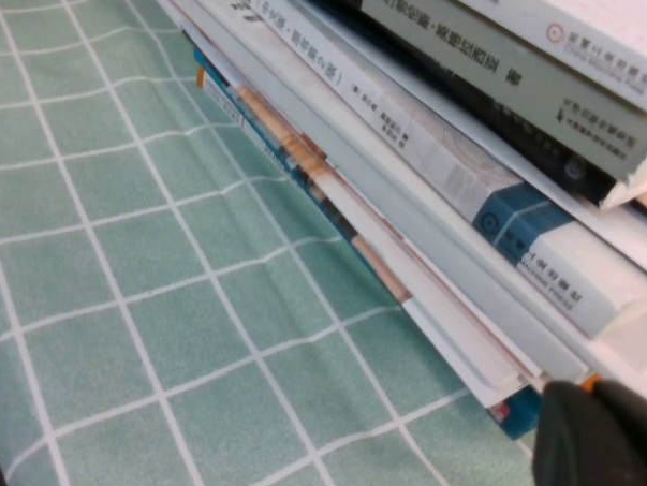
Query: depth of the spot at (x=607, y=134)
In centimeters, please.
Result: About 17.1 cm.
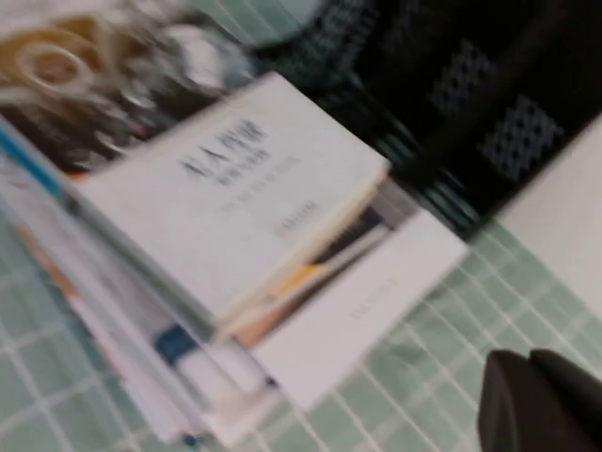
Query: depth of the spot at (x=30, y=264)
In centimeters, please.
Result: About 42.1 cm.
